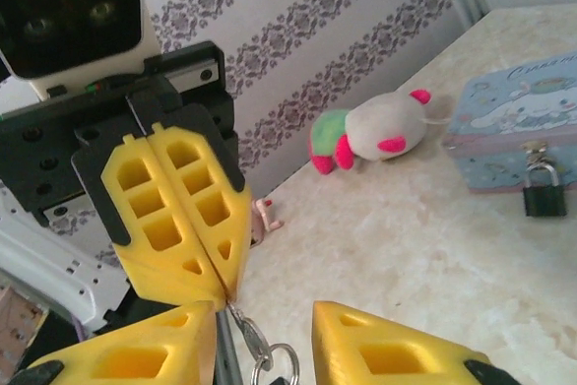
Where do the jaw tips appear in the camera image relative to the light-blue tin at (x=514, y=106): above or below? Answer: below
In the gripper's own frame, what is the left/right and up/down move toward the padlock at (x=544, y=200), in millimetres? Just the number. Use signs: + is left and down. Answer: -265, 105
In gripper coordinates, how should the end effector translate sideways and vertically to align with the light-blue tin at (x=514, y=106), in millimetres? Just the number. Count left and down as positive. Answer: -260, 36
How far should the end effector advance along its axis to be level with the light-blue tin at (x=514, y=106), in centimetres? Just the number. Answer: 31.5
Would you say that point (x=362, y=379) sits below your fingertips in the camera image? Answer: yes
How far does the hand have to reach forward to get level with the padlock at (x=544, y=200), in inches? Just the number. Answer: 9.5
